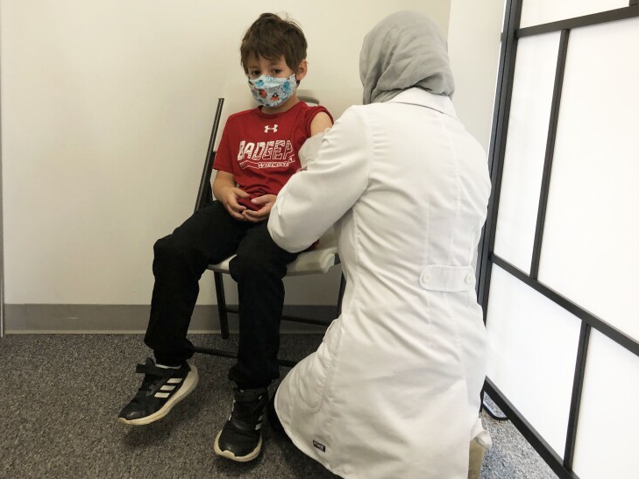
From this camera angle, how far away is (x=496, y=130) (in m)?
1.68

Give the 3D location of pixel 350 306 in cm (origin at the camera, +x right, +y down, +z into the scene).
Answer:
(6, 14, 113)

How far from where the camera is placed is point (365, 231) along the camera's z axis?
1.10m

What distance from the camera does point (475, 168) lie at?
3.69ft

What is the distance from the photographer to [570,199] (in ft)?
4.30

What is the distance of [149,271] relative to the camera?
1.94 metres

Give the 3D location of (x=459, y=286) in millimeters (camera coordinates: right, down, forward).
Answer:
(288, 97, 1122)

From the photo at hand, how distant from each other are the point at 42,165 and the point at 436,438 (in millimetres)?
1528

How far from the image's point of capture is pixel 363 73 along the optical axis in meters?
1.21

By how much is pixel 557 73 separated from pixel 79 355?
1650 mm

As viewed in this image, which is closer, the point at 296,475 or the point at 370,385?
the point at 370,385

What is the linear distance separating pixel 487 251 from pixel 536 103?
1.59 feet

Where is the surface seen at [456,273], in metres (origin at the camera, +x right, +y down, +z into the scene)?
(0.28, 0.07, 1.11)

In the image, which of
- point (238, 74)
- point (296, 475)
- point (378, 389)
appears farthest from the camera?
point (238, 74)

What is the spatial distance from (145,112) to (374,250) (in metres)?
1.12

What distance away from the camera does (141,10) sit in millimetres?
1740

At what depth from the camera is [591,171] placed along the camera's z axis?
1.23 meters

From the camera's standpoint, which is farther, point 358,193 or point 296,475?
point 296,475

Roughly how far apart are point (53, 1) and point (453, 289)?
1544mm

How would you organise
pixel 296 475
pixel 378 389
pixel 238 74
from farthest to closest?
pixel 238 74
pixel 296 475
pixel 378 389

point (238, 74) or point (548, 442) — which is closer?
point (548, 442)

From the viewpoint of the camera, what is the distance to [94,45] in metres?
1.75

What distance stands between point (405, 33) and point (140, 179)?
3.73 feet
